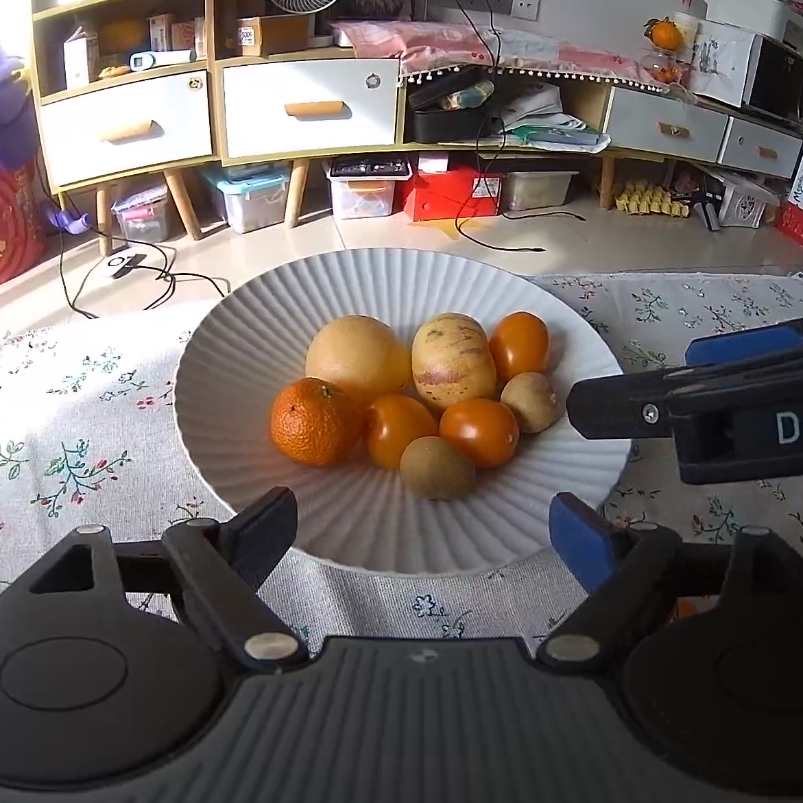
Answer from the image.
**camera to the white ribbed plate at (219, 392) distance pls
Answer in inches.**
8.4 in

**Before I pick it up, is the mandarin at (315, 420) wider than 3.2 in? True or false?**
false

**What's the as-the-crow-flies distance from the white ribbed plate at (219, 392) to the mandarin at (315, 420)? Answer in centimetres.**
5.4 cm

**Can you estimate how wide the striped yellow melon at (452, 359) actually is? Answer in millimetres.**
36 mm

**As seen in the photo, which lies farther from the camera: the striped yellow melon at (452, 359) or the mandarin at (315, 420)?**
the striped yellow melon

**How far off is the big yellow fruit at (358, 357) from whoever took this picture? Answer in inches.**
8.8 in

